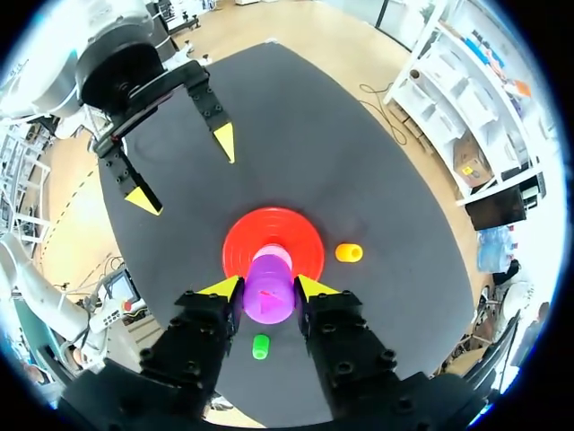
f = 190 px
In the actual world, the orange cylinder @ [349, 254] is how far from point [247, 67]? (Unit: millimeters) approx. 507 mm
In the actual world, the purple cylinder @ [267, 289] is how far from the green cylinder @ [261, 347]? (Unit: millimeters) approx. 240 mm
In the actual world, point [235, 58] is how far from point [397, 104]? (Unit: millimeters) approx. 1339 mm
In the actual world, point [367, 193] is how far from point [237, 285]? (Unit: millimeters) approx. 322 mm
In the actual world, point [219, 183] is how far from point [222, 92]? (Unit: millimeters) approx. 241 mm
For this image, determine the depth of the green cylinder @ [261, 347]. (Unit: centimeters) approx. 24.9 cm
